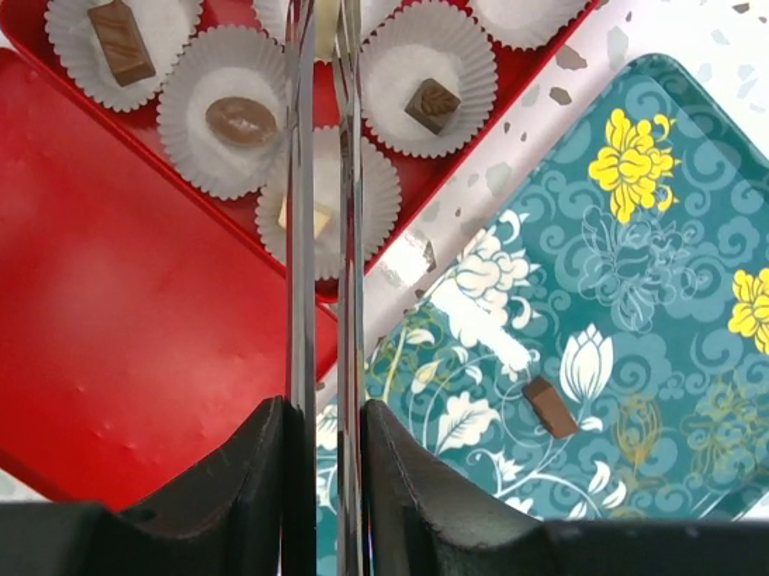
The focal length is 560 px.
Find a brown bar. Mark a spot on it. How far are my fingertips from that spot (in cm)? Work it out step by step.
Where the fingertips would meet: pixel (325, 412), depth ≈ 14.9 cm
Brown bar: pixel (114, 21), depth ≈ 27.7 cm
Ahead = object depth − fingertip depth = 27.7 − 14.9 = 12.8 cm
Right of the fingertips ≈ -10.8 cm
Down from the fingertips ≈ -18.2 cm
Total distance = √(ahead² + right² + down²) = √(12.8² + (-10.8)² + (-18.2)²) = 24.7 cm
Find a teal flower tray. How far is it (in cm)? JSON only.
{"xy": [617, 280], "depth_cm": 33.7}
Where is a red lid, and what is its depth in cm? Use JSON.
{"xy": [73, 315], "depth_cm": 32.3}
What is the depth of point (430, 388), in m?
0.344
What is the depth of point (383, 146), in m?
0.307
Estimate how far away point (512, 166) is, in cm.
32.2
